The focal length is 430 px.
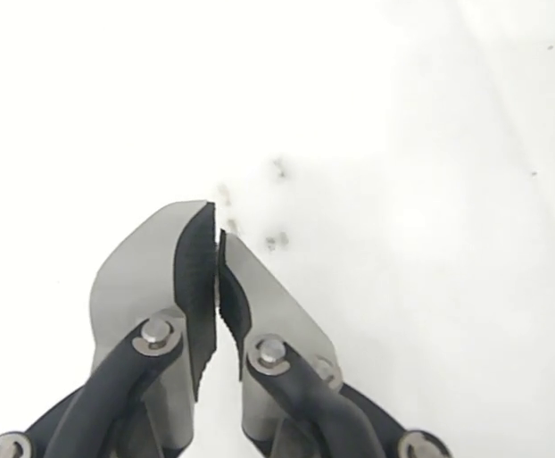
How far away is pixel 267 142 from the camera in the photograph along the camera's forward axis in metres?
0.169

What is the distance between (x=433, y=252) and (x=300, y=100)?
0.075 m

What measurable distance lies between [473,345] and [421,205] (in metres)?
0.050

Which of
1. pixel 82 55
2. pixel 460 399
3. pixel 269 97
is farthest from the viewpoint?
pixel 82 55

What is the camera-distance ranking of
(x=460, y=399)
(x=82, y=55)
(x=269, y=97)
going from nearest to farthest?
1. (x=460, y=399)
2. (x=269, y=97)
3. (x=82, y=55)

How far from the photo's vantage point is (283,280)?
6.34 inches

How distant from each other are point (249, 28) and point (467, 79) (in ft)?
0.280

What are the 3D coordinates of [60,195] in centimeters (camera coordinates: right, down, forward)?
(-10.1, -1.6, 18.9)

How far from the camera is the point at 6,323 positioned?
19.0cm

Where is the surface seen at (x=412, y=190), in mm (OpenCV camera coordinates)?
(47, -13, 155)

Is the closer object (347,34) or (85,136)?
(347,34)

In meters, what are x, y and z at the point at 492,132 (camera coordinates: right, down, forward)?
(0.073, -0.033, 0.152)

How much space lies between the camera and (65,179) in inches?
7.44

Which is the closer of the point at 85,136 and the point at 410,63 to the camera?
the point at 410,63

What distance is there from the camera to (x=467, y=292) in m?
0.149

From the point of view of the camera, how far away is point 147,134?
181 millimetres

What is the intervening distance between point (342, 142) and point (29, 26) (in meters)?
0.169

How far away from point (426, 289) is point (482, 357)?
28 mm

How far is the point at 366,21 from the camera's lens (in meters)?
0.165

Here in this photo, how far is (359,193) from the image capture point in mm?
159

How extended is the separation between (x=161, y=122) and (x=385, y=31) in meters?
0.096

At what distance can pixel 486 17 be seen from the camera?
15.6 cm

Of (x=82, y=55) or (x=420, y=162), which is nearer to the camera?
(x=420, y=162)
